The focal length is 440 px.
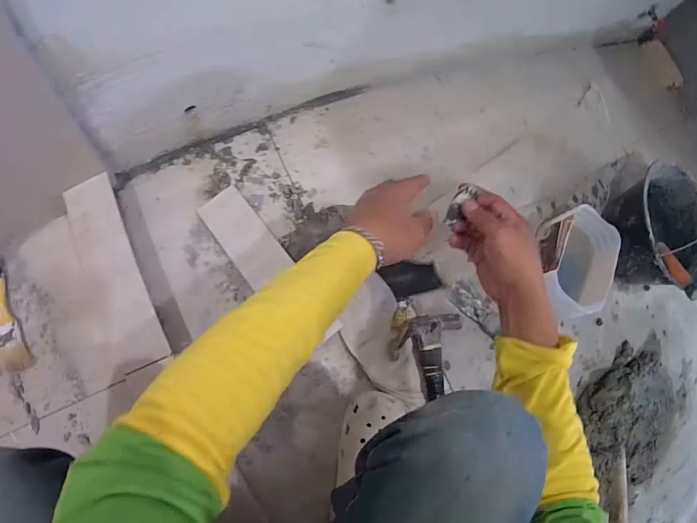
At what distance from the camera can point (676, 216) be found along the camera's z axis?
2.453ft

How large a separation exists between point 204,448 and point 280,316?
11.6 centimetres

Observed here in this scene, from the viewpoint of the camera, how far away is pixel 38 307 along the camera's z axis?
569mm

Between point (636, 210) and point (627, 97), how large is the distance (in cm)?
45.8

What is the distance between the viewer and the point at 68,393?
562 millimetres

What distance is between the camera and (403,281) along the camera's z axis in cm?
62.4

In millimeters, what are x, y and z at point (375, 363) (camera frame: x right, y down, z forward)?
(43, 159, 670)

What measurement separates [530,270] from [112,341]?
0.548m

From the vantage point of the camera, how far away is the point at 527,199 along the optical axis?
2.612 ft

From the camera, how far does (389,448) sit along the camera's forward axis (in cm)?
30.6

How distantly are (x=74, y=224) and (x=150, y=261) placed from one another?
14.2 centimetres

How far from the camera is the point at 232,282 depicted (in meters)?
0.645

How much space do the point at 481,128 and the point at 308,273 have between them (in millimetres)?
611

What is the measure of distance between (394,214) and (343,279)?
109 mm

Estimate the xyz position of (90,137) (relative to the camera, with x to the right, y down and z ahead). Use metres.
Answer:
(-0.336, -0.164, 0.484)

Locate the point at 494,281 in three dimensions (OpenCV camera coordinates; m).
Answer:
(0.154, 0.021, 0.446)

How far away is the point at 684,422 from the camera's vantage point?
795 mm

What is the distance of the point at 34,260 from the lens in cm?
58.0
